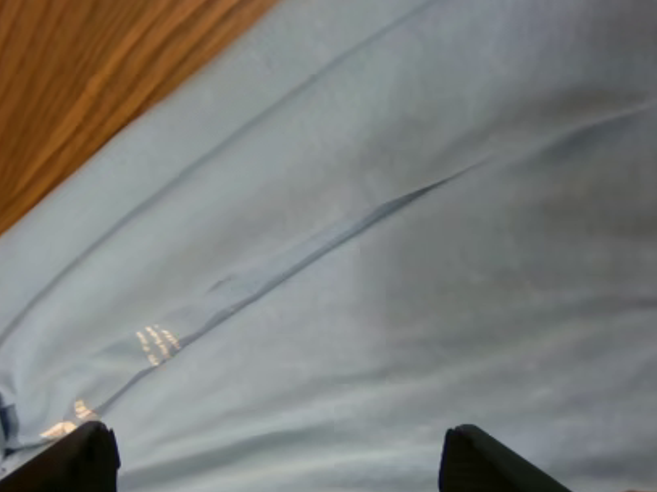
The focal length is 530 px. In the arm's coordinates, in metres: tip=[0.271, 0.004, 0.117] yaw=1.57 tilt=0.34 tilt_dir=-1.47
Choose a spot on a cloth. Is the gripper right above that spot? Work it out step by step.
Cloth: pixel (438, 226)
Going straight down, the gripper lands at: (389, 212)
Gap right in the image ≈ 0.019 m
Gap up in the image ≈ -0.003 m
Image right, in the arm's axes = (cos(yaw), sin(yaw)) = (cos(1.57), sin(1.57)) = (0.001, 1.000)
Image up, in the arm's axes = (-sin(yaw), cos(yaw)) = (-1.000, 0.001)
Move = gap right × image right + gap up × image up = 0.019 × (0.001, 1.000) + (-0.003) × (-1.000, 0.001) = (0.003, 0.019) m
New position = tip + move = (0.271, 0.004) + (0.003, 0.019) = (0.274, 0.023) m
Length of the move = √(0.003² + 0.019²) = 0.019 m
Lined up (within 0.02 m)? 0.019 < 0.02, so yes
